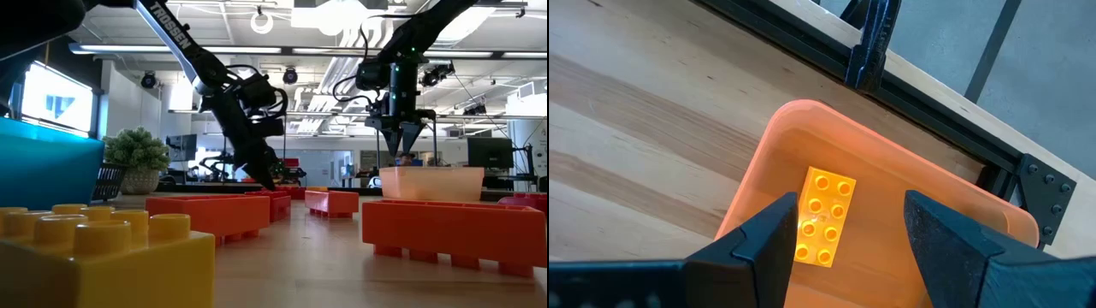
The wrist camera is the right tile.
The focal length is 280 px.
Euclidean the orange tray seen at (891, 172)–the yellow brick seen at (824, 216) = 6.8 cm
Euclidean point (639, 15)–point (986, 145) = 26.9 cm
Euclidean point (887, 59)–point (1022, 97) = 141.8 cm
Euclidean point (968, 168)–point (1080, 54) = 171.1 cm
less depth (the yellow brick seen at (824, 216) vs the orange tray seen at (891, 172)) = The yellow brick
